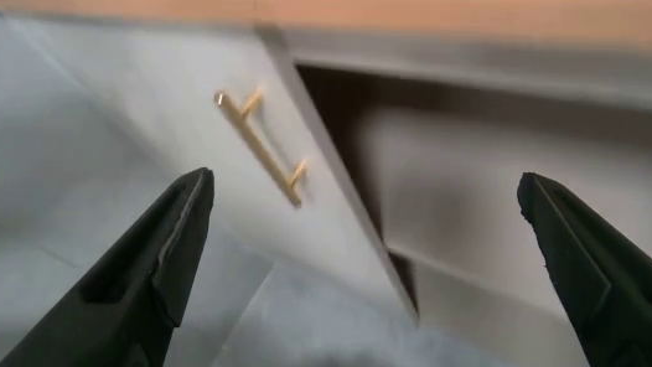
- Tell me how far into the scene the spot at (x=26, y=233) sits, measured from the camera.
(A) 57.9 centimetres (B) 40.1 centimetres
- A
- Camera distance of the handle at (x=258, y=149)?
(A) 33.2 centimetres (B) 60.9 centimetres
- A
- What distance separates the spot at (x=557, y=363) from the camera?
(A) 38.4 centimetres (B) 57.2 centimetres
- B
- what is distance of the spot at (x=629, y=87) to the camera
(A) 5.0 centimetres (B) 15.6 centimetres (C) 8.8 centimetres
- B
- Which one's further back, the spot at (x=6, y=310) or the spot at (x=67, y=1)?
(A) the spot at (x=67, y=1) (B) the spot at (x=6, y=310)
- B
